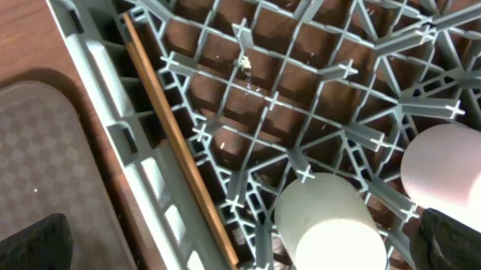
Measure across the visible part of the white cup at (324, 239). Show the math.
Actual span ≈ 6.0 cm
Edges: (290, 257), (371, 217)
Span in the image = √((371 - 290)² + (257 - 217)²) = 90 px
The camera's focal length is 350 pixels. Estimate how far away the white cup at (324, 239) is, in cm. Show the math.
Depth = focal length · actual span / span in the image = 350 · 6.0 / 90 = 23.3 cm
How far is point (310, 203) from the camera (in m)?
0.249
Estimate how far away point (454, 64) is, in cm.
29.8
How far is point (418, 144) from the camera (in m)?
0.291
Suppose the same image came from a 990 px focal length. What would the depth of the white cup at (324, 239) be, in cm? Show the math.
Depth = focal length · actual span / span in the image = 990 · 6.0 / 90 = 66.0 cm
